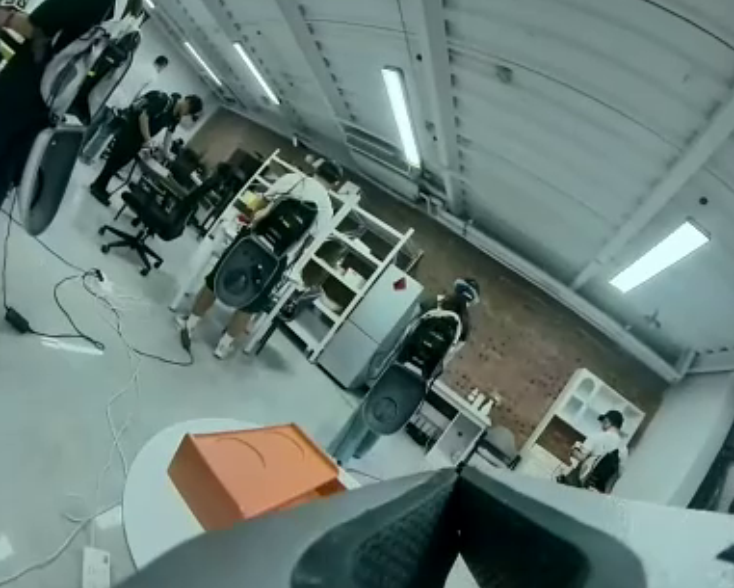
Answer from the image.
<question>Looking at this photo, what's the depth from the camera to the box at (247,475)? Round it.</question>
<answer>Approximately 0.4 metres</answer>
